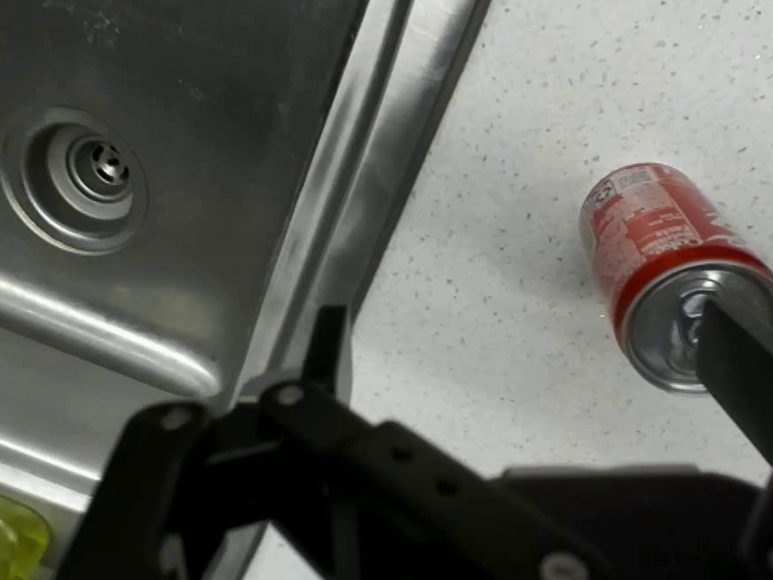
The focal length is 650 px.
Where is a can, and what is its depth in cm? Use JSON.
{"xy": [670, 257], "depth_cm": 22.9}
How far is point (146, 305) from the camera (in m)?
0.512
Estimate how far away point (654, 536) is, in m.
0.085
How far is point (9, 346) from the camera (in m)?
0.479
